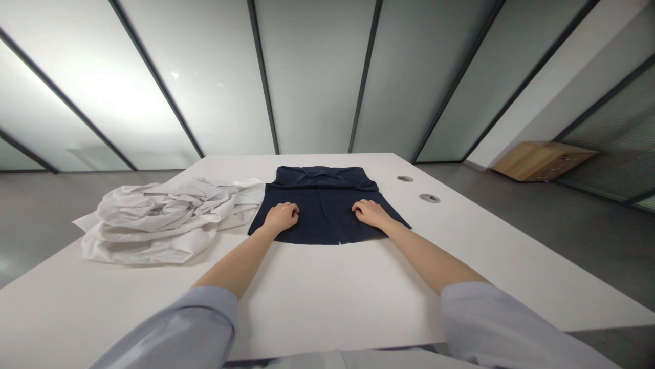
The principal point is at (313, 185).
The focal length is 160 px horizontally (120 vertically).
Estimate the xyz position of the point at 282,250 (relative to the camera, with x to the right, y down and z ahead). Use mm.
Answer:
(-75, 212, 390)

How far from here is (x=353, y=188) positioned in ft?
2.074

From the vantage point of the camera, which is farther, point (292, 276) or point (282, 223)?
point (282, 223)

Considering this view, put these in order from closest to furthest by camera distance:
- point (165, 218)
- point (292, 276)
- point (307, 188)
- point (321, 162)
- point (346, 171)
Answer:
1. point (292, 276)
2. point (165, 218)
3. point (307, 188)
4. point (346, 171)
5. point (321, 162)

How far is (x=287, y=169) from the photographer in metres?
0.790

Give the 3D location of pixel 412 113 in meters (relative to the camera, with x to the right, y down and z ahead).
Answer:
(1.127, -1.090, 1.804)

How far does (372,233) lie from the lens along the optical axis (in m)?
0.434

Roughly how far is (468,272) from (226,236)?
21.46 inches

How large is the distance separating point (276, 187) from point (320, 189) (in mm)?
174

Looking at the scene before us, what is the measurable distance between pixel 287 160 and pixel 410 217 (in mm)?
683

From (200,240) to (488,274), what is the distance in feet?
2.215

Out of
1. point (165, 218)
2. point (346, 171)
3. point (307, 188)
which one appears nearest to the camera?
point (165, 218)

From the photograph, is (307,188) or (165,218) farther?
(307,188)

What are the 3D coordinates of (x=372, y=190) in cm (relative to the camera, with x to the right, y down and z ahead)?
(23.4, 2.8, 63.0)

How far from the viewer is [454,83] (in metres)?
1.643

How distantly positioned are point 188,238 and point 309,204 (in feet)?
1.130

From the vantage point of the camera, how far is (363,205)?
479 millimetres

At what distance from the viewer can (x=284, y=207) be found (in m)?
0.455

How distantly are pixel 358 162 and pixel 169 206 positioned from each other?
2.709 ft

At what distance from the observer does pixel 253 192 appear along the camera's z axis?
59.3 cm

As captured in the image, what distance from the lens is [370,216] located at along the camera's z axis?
44.1 cm

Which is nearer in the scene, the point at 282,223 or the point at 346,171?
the point at 282,223

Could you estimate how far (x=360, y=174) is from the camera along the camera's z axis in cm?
76.5
